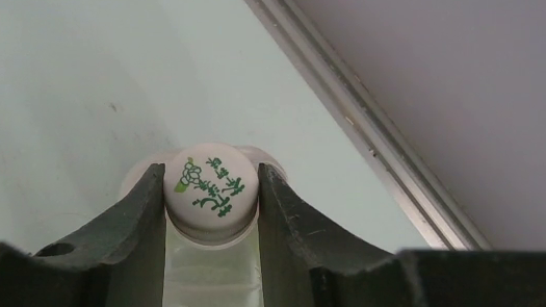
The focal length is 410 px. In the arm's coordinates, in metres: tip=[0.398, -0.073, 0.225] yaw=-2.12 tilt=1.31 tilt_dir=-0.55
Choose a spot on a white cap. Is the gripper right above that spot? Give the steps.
White cap: pixel (211, 183)
Where the gripper would land: (214, 174)
Gap right in the picture ≈ -0.001 m
Gap up in the picture ≈ -0.009 m
Picture right, in the arm's axes = (cos(yaw), sin(yaw)) = (cos(-2.12), sin(-2.12)) = (-0.522, -0.853)
Picture up, in the arm's axes = (-sin(yaw), cos(yaw)) = (0.853, -0.522)
Move = gap right × picture right + gap up × picture up = -0.001 × (-0.522, -0.853) + (-0.009) × (0.853, -0.522) = (-0.007, 0.006) m
New position = tip + move = (0.398, -0.073) + (-0.007, 0.006) = (0.391, -0.067) m
Distance to move = √((-0.007)² + 0.006²) = 0.009 m
Lined up (within 0.02 m)? 0.009 < 0.02, so yes
